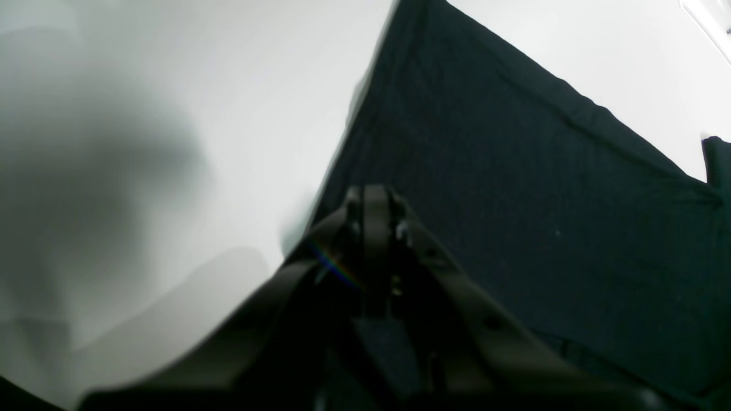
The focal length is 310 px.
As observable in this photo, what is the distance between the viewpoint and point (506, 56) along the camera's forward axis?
0.289 m

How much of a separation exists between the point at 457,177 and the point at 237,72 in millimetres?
178

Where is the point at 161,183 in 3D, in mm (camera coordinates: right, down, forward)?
(-122, -15, 179)

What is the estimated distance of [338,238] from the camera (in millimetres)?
91

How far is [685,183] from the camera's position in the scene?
0.340 metres

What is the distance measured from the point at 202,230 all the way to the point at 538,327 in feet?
0.875

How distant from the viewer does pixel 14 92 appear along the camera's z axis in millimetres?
159

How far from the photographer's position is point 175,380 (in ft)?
0.164

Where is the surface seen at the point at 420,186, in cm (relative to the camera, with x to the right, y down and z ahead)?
(3.8, -1.7, 24.2)

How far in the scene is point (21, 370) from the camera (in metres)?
0.149

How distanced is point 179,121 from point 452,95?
0.205 metres

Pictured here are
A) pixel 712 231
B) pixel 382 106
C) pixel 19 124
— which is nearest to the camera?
pixel 19 124

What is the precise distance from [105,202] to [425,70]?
239mm

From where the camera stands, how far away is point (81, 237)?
0.163m

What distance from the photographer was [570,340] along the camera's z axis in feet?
0.875

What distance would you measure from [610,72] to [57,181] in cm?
47.2

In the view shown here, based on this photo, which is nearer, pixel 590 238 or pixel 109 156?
pixel 109 156

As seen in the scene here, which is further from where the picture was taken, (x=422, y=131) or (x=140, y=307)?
(x=422, y=131)

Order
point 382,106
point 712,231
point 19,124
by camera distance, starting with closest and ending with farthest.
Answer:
point 19,124
point 382,106
point 712,231

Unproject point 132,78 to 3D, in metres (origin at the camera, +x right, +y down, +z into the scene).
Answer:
(-0.142, -0.077, 0.182)

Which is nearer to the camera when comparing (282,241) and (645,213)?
(282,241)

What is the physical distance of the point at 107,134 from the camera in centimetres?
17.3

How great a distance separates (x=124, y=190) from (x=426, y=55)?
237 mm
